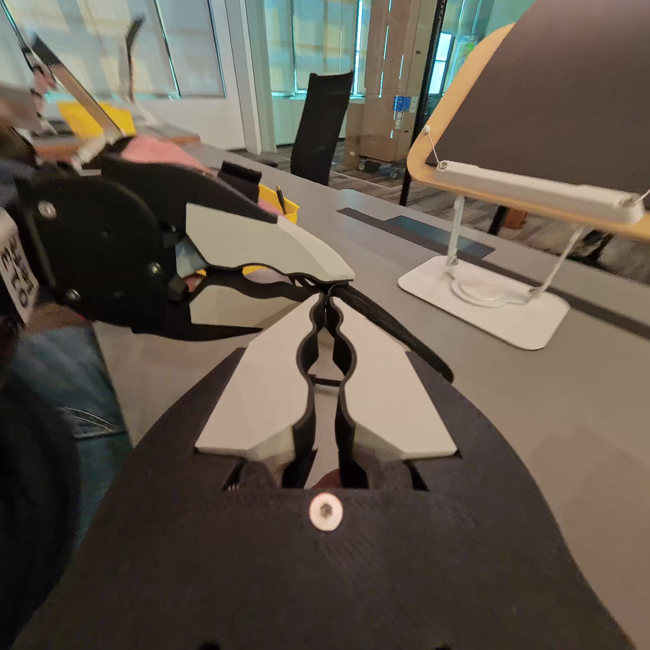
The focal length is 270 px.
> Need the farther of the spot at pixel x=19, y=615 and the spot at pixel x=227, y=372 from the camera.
I'd go with the spot at pixel x=19, y=615.
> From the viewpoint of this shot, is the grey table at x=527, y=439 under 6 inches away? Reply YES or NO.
NO
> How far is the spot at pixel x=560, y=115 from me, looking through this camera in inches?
Maybe 12.3 inches.
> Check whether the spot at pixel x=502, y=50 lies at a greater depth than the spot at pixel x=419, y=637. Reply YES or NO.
YES
